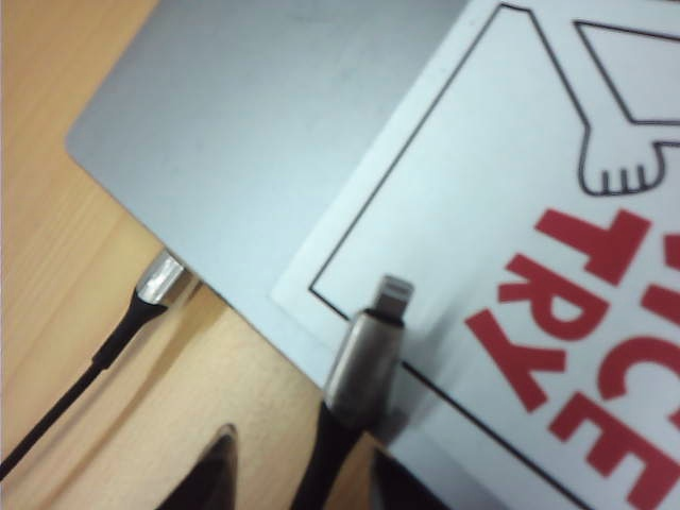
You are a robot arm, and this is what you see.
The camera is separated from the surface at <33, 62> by 0.30m.
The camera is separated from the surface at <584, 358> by 0.08m.
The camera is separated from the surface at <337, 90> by 0.12m.
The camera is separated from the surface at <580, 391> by 0.07m.
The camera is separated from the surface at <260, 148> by 0.13m.
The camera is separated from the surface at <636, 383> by 0.07m.
